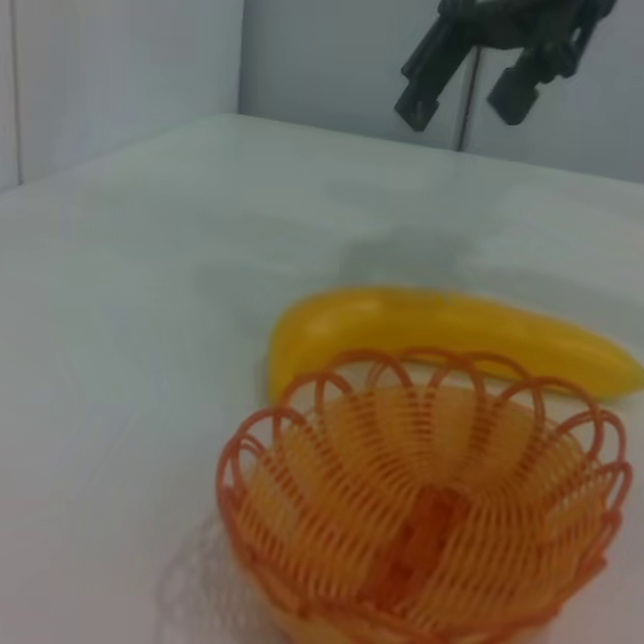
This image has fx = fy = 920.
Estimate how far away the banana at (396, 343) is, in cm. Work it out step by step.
Actual size ≈ 17.4 cm
Opposite edges: (270, 345), (612, 342)
Apparent size = √((612 - 270)² + (345 - 342)²) = 342 px
Depth = focal length × actual size / apparent size = 920 × 17.4 / 342 = 46.8 cm
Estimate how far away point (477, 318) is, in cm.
47.1
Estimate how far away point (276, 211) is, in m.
0.719
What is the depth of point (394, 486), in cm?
36.2
